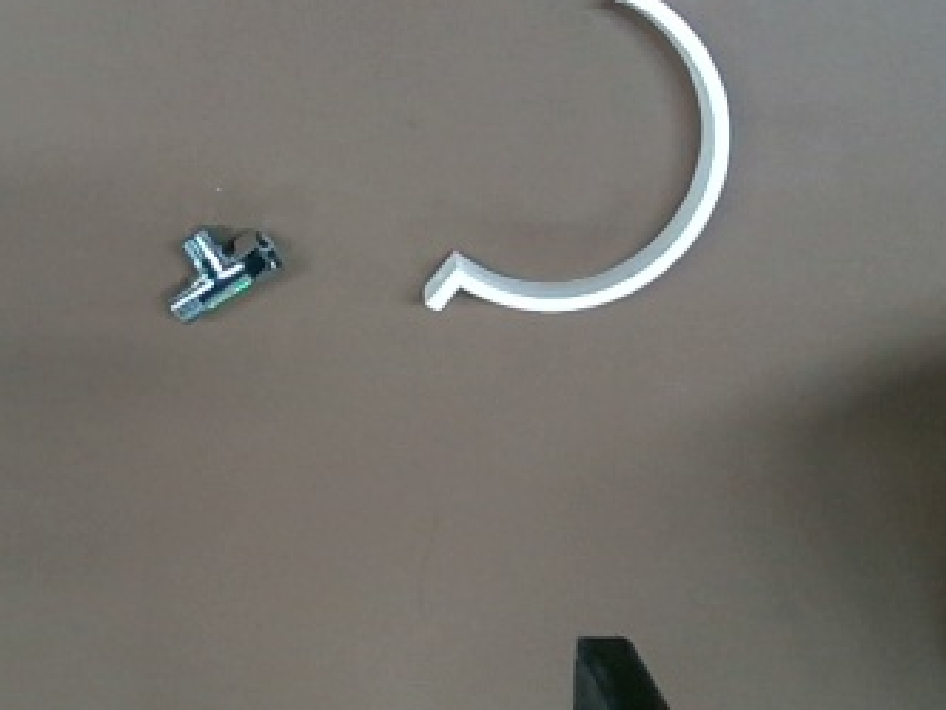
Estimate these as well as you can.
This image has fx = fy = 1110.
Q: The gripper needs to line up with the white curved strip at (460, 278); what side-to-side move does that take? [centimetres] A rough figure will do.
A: Right 7 centimetres.
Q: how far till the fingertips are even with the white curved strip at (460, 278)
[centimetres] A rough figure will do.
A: 37 centimetres.
